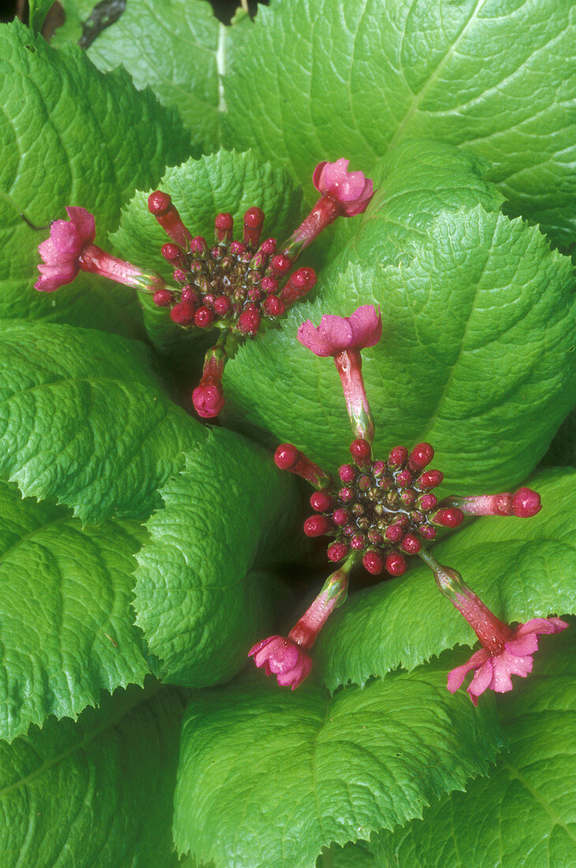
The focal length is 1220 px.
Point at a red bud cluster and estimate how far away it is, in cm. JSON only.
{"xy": [226, 274], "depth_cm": 20.3}
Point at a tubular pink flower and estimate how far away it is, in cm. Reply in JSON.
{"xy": [491, 636], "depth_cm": 17.4}
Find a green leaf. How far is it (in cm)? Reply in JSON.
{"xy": [212, 560], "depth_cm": 18.5}
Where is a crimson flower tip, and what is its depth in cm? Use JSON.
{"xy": [503, 660], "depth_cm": 17.4}
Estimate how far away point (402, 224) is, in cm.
19.5
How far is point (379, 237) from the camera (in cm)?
19.7
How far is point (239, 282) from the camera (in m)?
0.20
